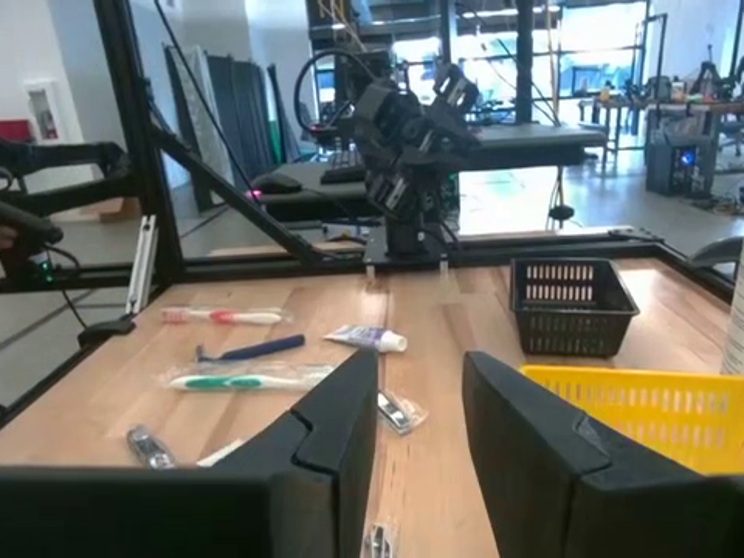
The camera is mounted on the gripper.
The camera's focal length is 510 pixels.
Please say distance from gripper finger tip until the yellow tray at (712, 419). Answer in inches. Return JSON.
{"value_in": 12.5}
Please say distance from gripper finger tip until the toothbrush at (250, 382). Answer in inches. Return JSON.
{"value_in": 15.3}
